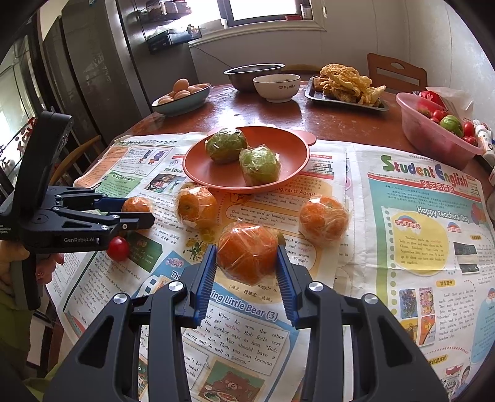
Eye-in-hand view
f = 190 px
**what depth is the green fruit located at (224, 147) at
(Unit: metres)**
Estimated at 0.225 m.

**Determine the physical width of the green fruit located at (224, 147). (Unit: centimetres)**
Roughly 5.1 cm.

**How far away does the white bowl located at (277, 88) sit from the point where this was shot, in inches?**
Roughly 13.9 in from the viewpoint.

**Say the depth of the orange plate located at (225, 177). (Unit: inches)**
The depth is 9.0 in.

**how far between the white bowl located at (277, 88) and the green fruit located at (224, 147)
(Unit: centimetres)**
That's roughly 24.0 cm.

